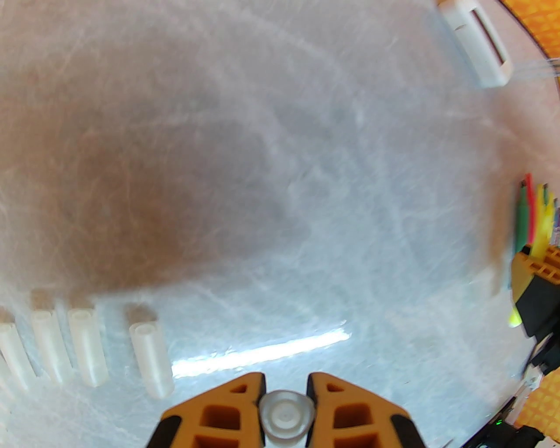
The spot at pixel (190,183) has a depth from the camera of 5 inches.
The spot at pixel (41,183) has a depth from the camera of 4 inches.
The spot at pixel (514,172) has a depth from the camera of 9 inches.
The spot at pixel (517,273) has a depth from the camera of 7 inches.
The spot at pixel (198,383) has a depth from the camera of 5 inches.
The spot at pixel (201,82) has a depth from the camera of 5 inches.
